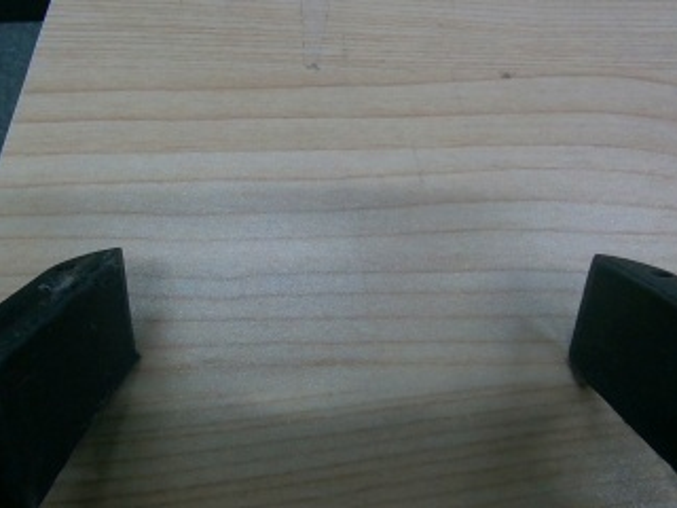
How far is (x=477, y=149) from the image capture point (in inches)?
4.79

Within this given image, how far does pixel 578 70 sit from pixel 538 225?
0.181 feet

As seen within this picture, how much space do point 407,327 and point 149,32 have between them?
11.3 cm

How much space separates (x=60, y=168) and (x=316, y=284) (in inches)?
2.83

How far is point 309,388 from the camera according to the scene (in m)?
0.093

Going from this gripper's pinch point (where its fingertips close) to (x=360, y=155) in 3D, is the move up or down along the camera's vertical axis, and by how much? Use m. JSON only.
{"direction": "up", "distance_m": 0.033}

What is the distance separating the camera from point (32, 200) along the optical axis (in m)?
0.107

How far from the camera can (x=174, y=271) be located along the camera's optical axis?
102 millimetres

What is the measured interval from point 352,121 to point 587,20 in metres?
0.084

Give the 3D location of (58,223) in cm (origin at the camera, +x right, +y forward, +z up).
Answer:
(-6.7, 10.5, 0.7)

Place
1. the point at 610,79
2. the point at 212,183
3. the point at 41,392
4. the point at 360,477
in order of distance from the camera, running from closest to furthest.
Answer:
the point at 41,392
the point at 360,477
the point at 212,183
the point at 610,79

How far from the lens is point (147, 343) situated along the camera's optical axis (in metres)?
0.095

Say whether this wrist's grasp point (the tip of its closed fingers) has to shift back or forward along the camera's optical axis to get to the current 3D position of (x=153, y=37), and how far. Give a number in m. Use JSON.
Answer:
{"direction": "forward", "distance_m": 0.018}

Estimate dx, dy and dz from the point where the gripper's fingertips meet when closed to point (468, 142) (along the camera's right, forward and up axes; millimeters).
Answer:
(32, 9, 37)

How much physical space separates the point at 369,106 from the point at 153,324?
7.9cm

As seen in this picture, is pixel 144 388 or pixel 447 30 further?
pixel 447 30

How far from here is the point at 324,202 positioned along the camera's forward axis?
0.112 m

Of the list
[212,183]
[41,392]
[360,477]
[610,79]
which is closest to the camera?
[41,392]

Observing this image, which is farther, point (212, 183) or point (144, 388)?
point (212, 183)

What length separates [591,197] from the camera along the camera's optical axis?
0.117 metres

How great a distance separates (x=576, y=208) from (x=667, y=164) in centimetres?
3.0

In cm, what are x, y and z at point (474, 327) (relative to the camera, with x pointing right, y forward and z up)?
(2.9, 10.1, -1.6)

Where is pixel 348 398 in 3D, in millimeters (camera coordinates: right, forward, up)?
(2, 93, -29)

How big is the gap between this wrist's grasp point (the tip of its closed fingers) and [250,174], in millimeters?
37

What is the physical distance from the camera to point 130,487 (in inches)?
3.29

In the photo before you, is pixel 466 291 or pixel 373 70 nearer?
pixel 466 291

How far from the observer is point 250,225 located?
108 millimetres
